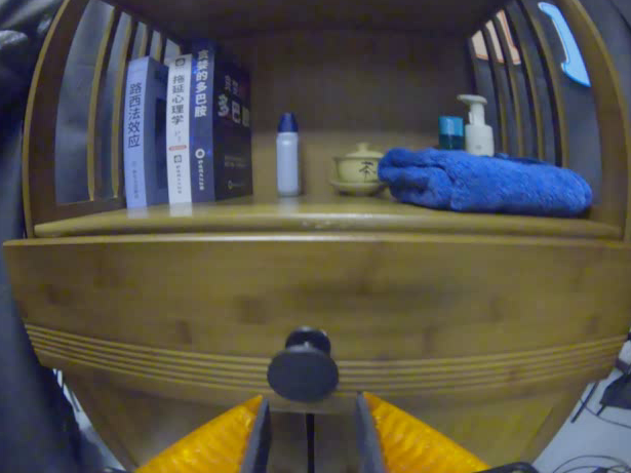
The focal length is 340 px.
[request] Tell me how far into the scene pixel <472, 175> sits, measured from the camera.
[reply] 23.1 cm.
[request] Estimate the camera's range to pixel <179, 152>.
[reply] 41.5 cm.
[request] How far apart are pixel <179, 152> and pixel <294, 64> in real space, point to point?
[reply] 29.8 cm.
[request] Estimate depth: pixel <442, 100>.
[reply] 52.7 cm.
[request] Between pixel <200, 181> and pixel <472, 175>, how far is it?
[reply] 32.9 cm.
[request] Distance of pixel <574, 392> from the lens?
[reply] 22.3 cm.
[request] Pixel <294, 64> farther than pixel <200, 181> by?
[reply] 11.8 cm.
